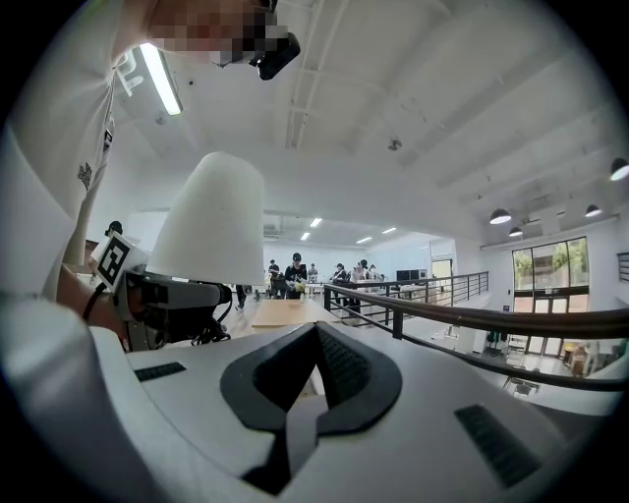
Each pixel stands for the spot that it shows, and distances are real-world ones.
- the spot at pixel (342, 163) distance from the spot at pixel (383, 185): 1.03 m.
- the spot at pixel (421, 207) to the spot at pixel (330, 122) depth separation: 1.16 m.
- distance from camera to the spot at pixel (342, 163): 2.68 m.
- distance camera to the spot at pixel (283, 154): 2.39 m.
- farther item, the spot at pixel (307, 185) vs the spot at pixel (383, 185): The spot at pixel (383, 185).
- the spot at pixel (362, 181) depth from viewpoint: 2.79 m.
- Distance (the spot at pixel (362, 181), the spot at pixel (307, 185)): 1.16 m.
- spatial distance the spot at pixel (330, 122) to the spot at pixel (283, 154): 1.00 m.
